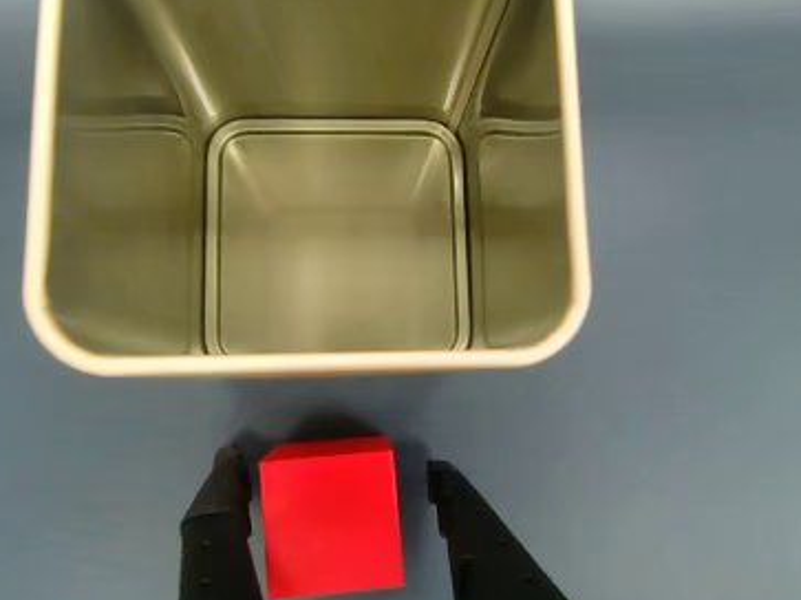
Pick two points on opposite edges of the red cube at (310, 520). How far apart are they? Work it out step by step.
Real span ≈ 3.3 cm
Edges: (261, 524), (400, 515)
Span in the image = √((400 − 261)² + (524 − 515)²) = 139 px
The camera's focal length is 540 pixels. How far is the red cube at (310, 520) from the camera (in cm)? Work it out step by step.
Depth = focal length × real span / span in the image = 540 × 3.3 / 139 = 12.8 cm
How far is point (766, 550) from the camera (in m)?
0.16
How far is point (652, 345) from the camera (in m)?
0.17
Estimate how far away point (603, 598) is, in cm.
15.9
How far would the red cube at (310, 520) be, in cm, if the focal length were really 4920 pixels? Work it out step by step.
Depth = focal length × real span / span in the image = 4920 × 3.3 / 139 = 116.8 cm
